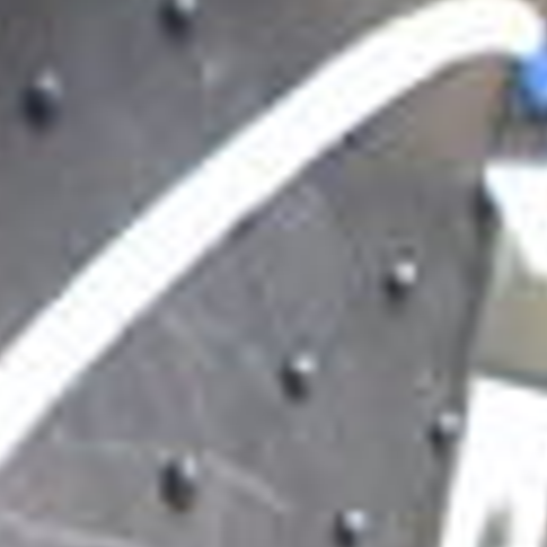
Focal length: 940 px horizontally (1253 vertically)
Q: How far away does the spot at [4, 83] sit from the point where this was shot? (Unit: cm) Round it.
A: Depth: 12 centimetres.
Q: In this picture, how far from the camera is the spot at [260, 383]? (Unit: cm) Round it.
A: About 15 centimetres from the camera.
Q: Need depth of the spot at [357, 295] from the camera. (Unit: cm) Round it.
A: The camera is 15 centimetres from the spot at [357, 295].
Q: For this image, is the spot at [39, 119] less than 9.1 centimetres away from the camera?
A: no
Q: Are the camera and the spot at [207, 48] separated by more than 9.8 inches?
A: no
